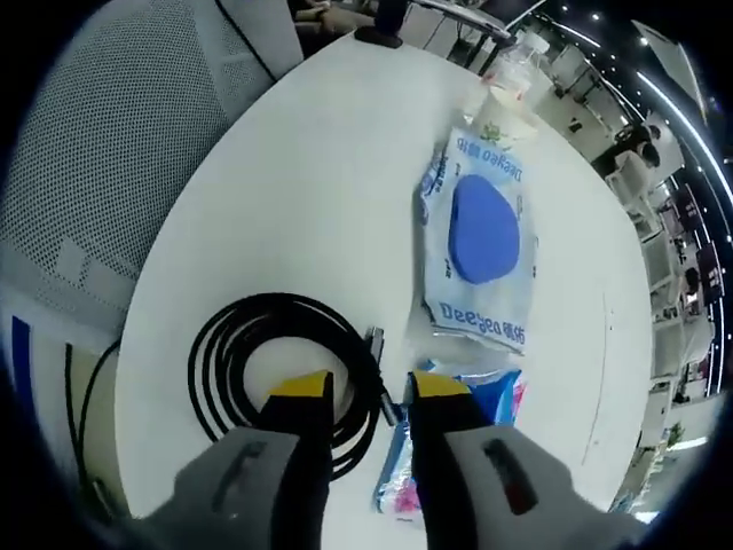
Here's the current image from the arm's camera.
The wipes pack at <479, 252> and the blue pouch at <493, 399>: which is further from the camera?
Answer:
Of the wipes pack at <479, 252> and the blue pouch at <493, 399>, the more distant from the viewpoint is the wipes pack.
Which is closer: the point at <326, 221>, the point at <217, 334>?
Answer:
From the camera's viewpoint, the closer of the point at <326, 221> and the point at <217, 334> is the point at <217, 334>.
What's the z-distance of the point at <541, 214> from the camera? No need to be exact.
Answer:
The point at <541, 214> has a depth from the camera of 26 centimeters.
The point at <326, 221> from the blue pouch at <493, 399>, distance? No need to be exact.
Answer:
The point at <326, 221> and the blue pouch at <493, 399> sit about 17 centimeters from each other.
